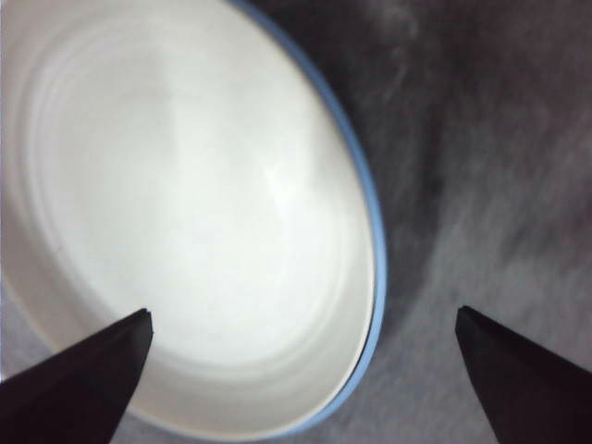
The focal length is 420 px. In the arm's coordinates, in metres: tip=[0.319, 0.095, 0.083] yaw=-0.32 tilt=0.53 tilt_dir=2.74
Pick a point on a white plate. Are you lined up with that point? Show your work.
White plate: pixel (181, 182)
Spot straight below the gripper: (359, 271)
Offset right in the picture ≈ -0.092 m
Offset up in the picture ≈ 0.021 m
Picture right, in the arm's axes = (cos(yaw), sin(yaw)) = (cos(-0.32), sin(-0.32)) = (0.949, -0.315)
Picture up, in the arm's axes = (-sin(yaw), cos(yaw)) = (0.315, 0.949)
Move = offset right * picture right + offset up * picture up = -0.092 * (0.949, -0.315) + 0.021 * (0.315, 0.949) = (-0.081, 0.049) m
New position = tip + move = (0.319, 0.095) + (-0.081, 0.049) = (0.238, 0.144) m
Length of the move = sqrt((-0.081)^2 + 0.049^2) = 0.095 m
Lined up (within 0.02 m)? 0.095 >= 0.02, so no
